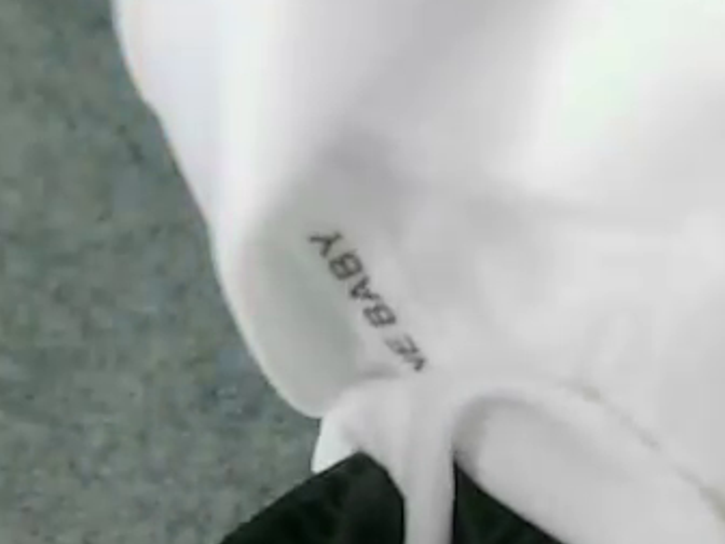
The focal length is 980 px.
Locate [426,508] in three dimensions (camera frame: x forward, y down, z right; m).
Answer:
(0.116, 0.028, 0.008)

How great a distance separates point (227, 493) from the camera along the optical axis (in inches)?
4.73

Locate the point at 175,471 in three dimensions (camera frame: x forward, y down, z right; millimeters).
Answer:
(120, 24, -22)

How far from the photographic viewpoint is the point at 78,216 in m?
0.111

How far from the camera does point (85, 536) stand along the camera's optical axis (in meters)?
0.125

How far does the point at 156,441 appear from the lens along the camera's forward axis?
4.68 inches

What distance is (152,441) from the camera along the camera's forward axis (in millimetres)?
119

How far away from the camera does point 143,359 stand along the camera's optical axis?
0.116m

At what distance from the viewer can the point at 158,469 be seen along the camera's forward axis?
0.120 m

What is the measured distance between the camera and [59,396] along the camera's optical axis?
11.8cm

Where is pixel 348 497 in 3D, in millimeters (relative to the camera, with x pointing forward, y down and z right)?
(111, 26, -2)

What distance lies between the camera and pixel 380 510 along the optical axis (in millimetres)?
114
